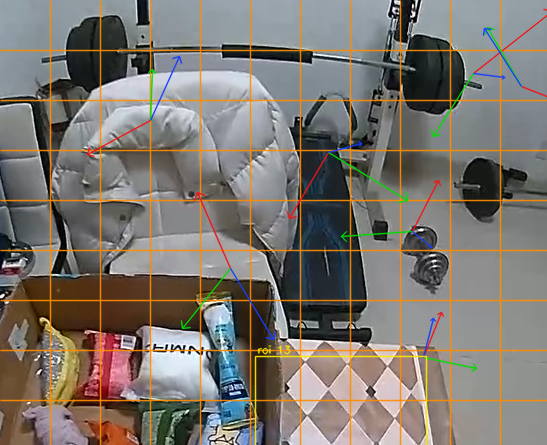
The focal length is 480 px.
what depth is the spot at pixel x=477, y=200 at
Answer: About 2.18 m.
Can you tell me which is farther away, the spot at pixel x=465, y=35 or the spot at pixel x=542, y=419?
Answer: The spot at pixel x=465, y=35, by depth.
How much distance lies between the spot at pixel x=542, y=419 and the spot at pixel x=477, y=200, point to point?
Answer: Straight line: 1.10 m.
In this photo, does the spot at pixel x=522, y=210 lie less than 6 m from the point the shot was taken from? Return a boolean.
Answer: True
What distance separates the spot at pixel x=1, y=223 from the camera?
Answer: I'd estimate 1.15 m.
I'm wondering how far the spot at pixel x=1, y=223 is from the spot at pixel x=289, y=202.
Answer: roughly 0.75 m
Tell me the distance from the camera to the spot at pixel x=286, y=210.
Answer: 1.22 m or so.
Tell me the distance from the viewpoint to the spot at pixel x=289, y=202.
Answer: The camera is 1.23 m from the spot at pixel x=289, y=202.
